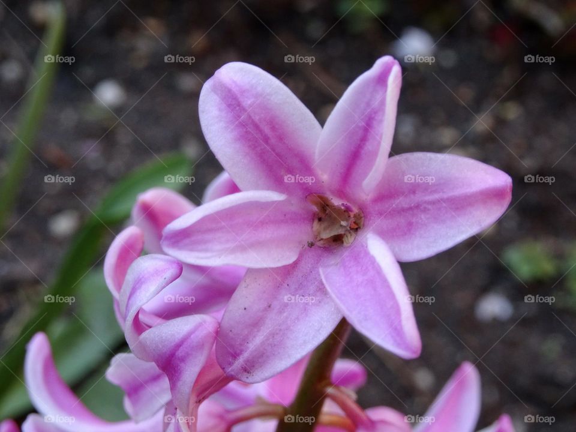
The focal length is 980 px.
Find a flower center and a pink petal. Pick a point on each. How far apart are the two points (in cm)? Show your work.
Flower center: at (334, 222), depth ≈ 10.6 cm
Pink petal: at (241, 231), depth ≈ 9.9 cm
Gap in the image plane ≈ 1.0 cm
Depth gap = 10.6 - 9.9 = 0.7 cm
Total distance = sqrt(gap in the image plane^2 + depth gap^2) = sqrt(1.0^2 + 0.7^2) = 1.2 cm
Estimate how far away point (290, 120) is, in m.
0.100
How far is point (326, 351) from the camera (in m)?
0.108
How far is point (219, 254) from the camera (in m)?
0.097
